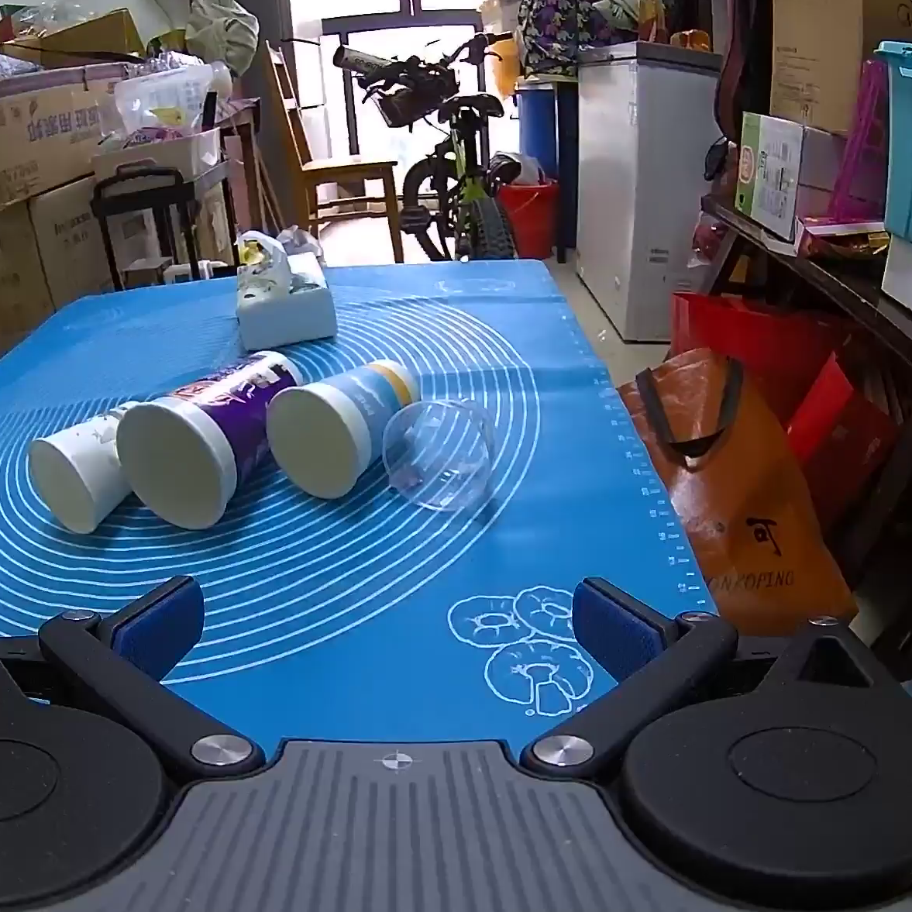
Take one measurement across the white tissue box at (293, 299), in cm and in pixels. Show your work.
Real size ≈ 8.7 cm
Opposite edges: (237, 310), (330, 292)
Size in the image = √((330 - 237)² + (310 - 292)²) = 95 px
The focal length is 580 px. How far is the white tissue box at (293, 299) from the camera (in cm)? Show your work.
Depth = focal length · real size / size in the image = 580 · 8.7 / 95 = 53.1 cm
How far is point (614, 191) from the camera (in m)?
1.424
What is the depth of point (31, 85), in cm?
70.9
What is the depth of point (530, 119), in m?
2.007
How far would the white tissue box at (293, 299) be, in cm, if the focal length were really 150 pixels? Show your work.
Depth = focal length · real size / size in the image = 150 · 8.7 / 95 = 13.7 cm
